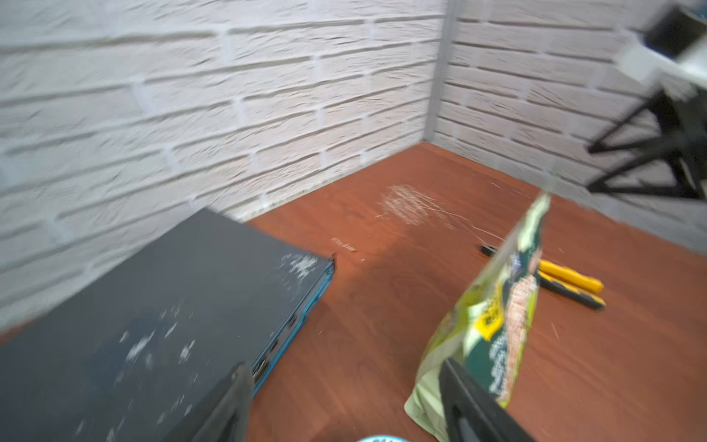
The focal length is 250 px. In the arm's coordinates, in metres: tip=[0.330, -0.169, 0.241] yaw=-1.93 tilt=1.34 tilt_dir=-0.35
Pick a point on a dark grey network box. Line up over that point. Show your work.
Dark grey network box: pixel (116, 369)
Going straight down, the gripper lands: below the picture
Error right in the picture ≈ -0.263 m
Error up in the picture ≈ 0.074 m
Picture right, in the arm's axes = (cos(yaw), sin(yaw)) = (cos(-1.93), sin(-1.93)) = (-0.352, -0.936)
Picture up, in the arm's axes = (-sin(yaw), cos(yaw)) = (0.936, -0.352)
Move = error right × picture right + error up × picture up = -0.263 × (-0.352, -0.936) + 0.074 × (0.936, -0.352) = (0.162, 0.220) m
New position = tip + move = (0.330, -0.169) + (0.162, 0.220) = (0.492, 0.051) m
Distance to move = √(0.162² + 0.220²) = 0.273 m
Lined up to begin with (within 0.02 m)? 0.273 ≥ 0.02, so no
